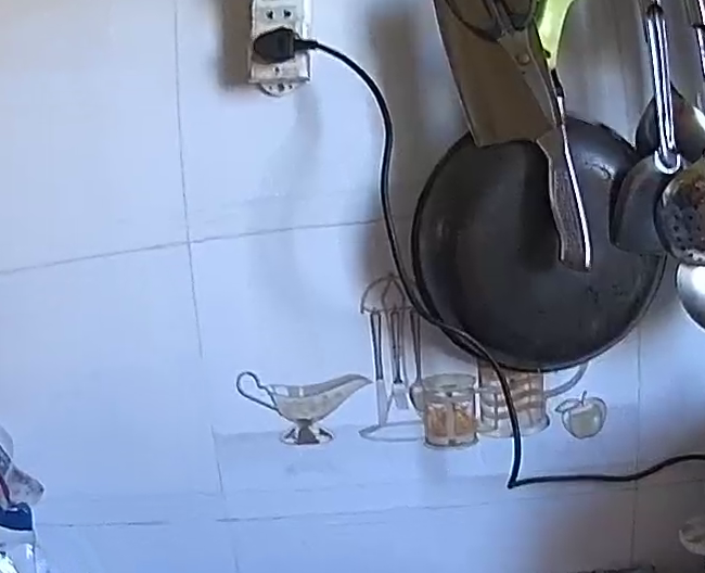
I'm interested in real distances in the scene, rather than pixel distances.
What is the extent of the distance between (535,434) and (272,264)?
313 mm

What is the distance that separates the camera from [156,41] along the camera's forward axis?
25.24 inches

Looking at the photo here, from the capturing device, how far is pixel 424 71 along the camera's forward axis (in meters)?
0.625

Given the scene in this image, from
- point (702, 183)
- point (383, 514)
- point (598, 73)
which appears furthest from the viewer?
point (383, 514)

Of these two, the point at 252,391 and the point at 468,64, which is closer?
the point at 468,64

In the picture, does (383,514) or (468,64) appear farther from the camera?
(383,514)

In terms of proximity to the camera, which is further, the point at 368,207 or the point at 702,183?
the point at 368,207

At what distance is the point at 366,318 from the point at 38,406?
37.7 centimetres

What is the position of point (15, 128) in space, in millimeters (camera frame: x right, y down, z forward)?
(-368, -185, 658)

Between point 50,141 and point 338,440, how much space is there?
1.451ft

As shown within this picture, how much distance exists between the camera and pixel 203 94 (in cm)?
64.3

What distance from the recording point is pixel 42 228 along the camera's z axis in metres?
0.665

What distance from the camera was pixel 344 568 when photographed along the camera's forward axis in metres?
0.673

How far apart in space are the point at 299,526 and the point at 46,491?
0.302m

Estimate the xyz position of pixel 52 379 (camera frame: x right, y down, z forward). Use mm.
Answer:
(-330, 90, 678)

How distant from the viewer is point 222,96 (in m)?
0.641

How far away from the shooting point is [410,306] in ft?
2.123

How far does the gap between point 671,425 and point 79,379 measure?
24.95 inches

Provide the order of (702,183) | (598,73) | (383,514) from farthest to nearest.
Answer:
(383,514) > (598,73) > (702,183)

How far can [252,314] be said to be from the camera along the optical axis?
65.8 centimetres

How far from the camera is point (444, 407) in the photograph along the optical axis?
2.140 feet

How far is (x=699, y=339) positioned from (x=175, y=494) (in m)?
0.580

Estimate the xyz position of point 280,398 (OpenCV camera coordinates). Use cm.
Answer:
(-7.3, 11.1, 66.3)
